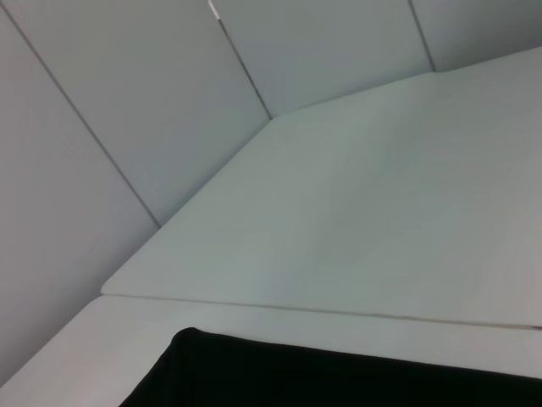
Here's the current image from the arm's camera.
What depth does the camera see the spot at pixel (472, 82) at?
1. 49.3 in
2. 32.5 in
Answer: 2.
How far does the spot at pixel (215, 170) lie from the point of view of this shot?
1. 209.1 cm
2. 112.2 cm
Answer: 2.
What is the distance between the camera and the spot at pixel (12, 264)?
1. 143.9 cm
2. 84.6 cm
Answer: 2.
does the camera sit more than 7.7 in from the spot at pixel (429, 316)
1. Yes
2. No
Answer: 1.
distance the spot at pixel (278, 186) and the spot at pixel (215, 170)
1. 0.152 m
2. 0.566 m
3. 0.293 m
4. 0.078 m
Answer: 3.
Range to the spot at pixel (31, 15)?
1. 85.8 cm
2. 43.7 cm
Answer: 1.
